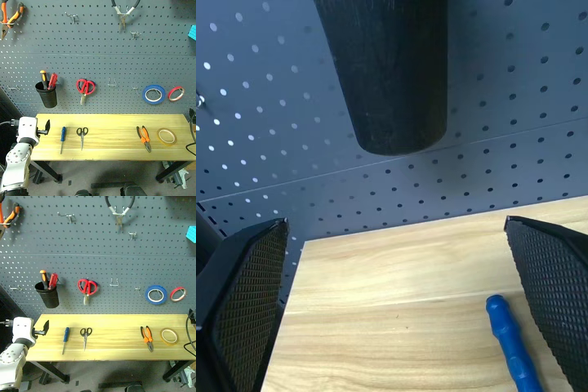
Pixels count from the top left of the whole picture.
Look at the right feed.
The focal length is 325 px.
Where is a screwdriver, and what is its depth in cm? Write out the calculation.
Position in the image: (511, 343)
Edges: (502, 349), (523, 341)
Size in the image = sqrt((523 - 502)**2 + (349 - 341)**2) = 22 px
Real size ~ 1.7 cm
Distance = focal length * real size / size in the image = 325 * 1.7 / 22 = 25.1 cm
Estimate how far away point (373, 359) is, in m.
0.282
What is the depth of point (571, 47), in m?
0.238
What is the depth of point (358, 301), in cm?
33.2
